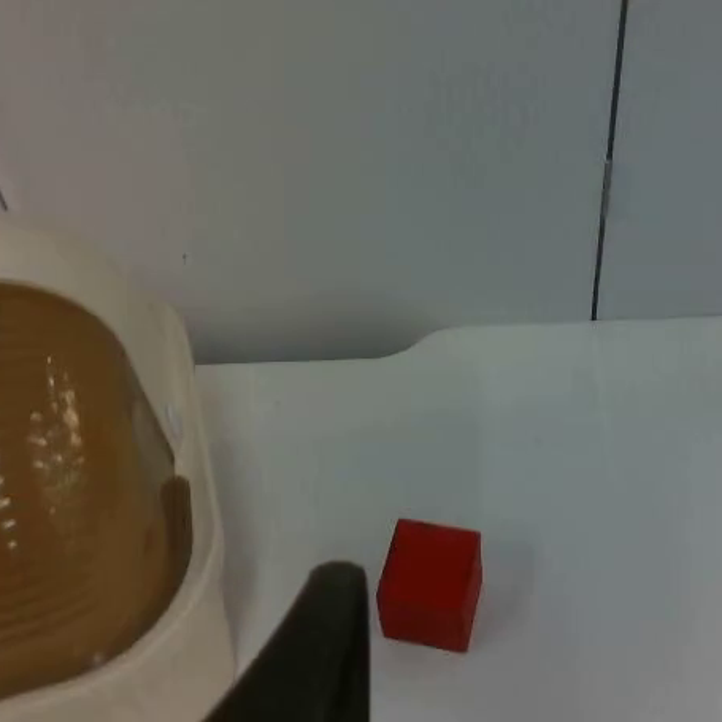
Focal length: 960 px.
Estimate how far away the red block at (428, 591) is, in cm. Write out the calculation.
Physical size ≈ 6.7 cm
Opposite edges: (418, 642), (442, 525)
Size in the image = √((442 - 418)² + (642 - 525)²) = 119 px
Depth = focal length × physical size / size in the image = 960 × 6.7 / 119 = 54.1 cm
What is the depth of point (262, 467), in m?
0.655
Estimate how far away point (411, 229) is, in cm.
66.8
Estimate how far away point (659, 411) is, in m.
0.666
